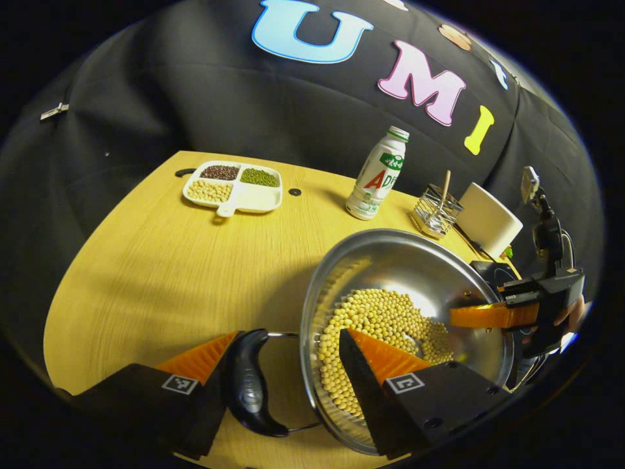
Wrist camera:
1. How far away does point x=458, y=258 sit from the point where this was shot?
0.230 m.
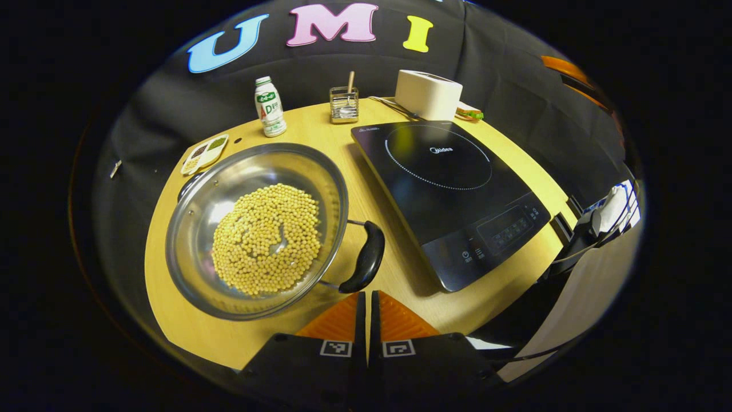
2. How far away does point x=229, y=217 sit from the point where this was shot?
0.240 m.
